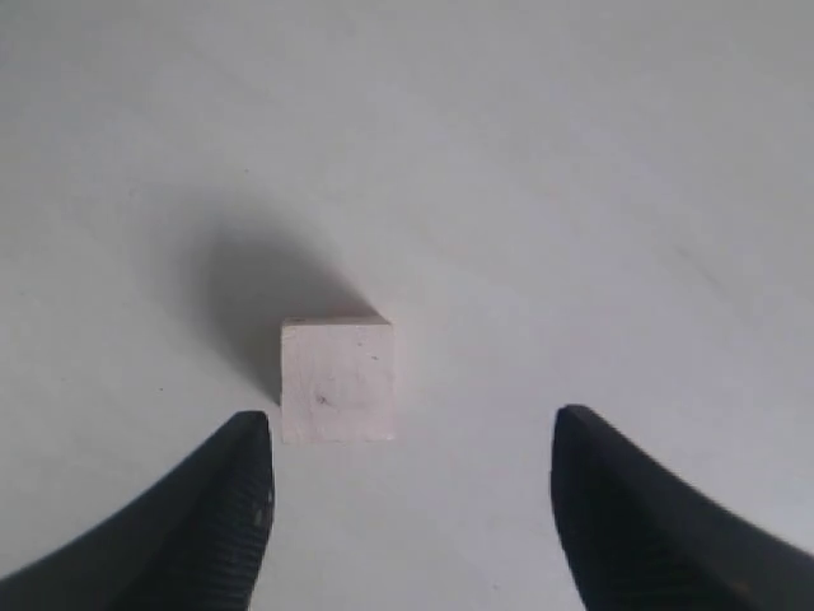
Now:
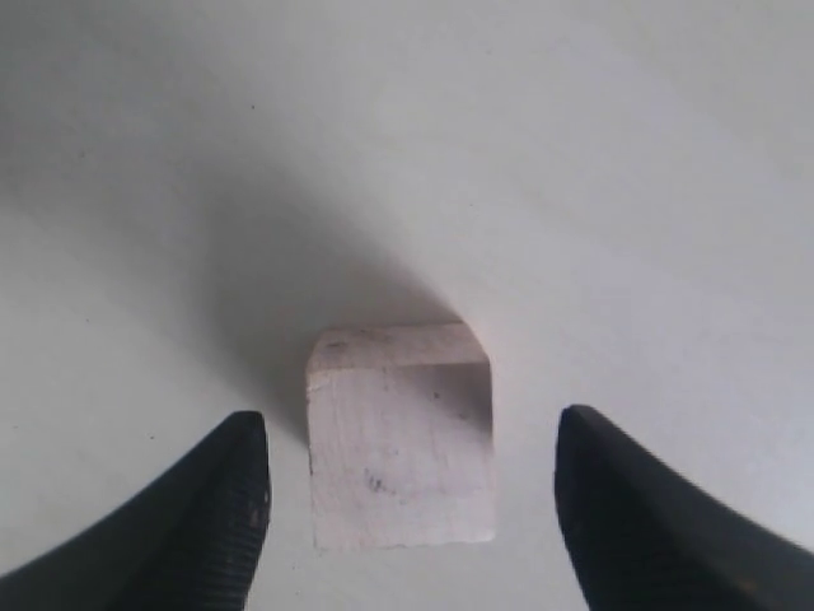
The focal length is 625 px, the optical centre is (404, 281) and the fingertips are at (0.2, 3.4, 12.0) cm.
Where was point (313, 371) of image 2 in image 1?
[285, 325]
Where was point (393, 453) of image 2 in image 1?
[332, 380]
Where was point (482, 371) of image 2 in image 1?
[388, 330]
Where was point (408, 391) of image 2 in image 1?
[342, 341]
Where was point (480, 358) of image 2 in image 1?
[387, 324]
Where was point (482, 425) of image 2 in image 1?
[387, 364]
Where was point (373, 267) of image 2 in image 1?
[319, 275]
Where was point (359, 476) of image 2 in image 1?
[310, 394]
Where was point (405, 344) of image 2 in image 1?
[340, 318]
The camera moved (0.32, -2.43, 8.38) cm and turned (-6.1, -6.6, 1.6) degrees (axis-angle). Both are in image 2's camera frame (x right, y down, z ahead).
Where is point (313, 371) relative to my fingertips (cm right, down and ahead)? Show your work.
Match in image 1: (285, 325)
Lens distortion: small
Corrected for the turn = (285, 325) rotated by (6.1, 6.6, -1.6) degrees = (359, 260)
Parallax in y = 260 − 371 = -111 px
Pixels from centre = 260 − 281 = -21 px
Depth = (focal length × move down − pixels from centre × move ahead) ÷ parallax = (625 × (-2.43) − (-21) × 8.38) ÷ (-111) = (-1518.75 − (-175.98)) ÷ (-111) = -1342.77 ÷ (-111) = 12.1 cm
Right of the camera = (x − centre x) × depth ÷ focal length = (313 − 404) × 12.1 ÷ 625 = -1.8 cm
Down from the camera = (y − centre y) × depth ÷ focal length = (371 − 281) × 12.1 ÷ 625 = 1.7 cm
Offset = (right, down, depth) − fingertips = (-1.8, 1.7, 12.1) − (0.2, 3.4, 12.0) = (-2.0, -1.7, 0.1) cm
Between the fingers? maybe
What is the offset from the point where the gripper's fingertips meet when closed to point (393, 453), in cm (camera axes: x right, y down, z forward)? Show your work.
Match in image 1: (332, 380)
Lens distortion: small
Corrected for the turn = (332, 380) rotated by (6.1, 6.6, -1.6) degrees = (407, 313)
Parallax in y = 313 − 453 = -140 px
Pixels from centre = 313 − 281 = 32 px
Depth = (focal length × move down − pixels from centre × move ahead) ÷ parallax = (625 × (-2.43) − 32 × 8.38) ÷ (-140) = (-1518.75 − 268.16) ÷ (-140) = -1786.91 ÷ (-140) = 12.8 cm
Right of the camera = (x − centre x) × depth ÷ focal length = (393 − 404) × 12.8 ÷ 625 = -0.2 cm
Down from the camera = (y − centre y) × depth ÷ focal length = (453 − 281) × 12.8 ÷ 625 = 3.5 cm
Offset = (right, down, depth) − fingertips = (-0.2, 3.5, 12.8) − (0.2, 3.4, 12.0) = (-0.4, 0.1, 0.8) cm
Between the fingers? maybe
